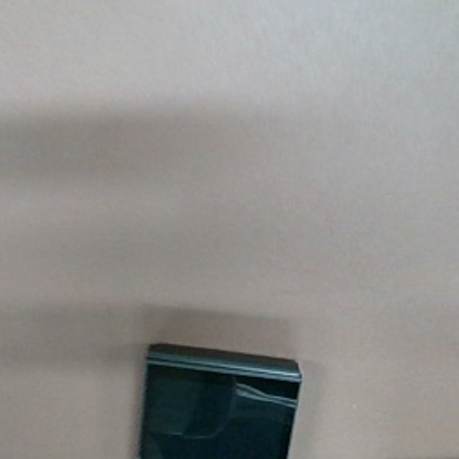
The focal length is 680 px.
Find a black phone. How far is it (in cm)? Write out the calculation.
Location: (219, 409)
Endpoints: (142, 424), (289, 444)
Size in the image = sqrt((289 - 142)^2 + (444 - 424)^2) = 148 px
Physical size ≈ 6.7 cm
Depth = focal length * physical size / size in the image = 680 * 6.7 / 148 = 30.8 cm
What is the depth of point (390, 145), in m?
0.285
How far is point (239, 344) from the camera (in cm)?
31.4
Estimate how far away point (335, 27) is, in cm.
27.5
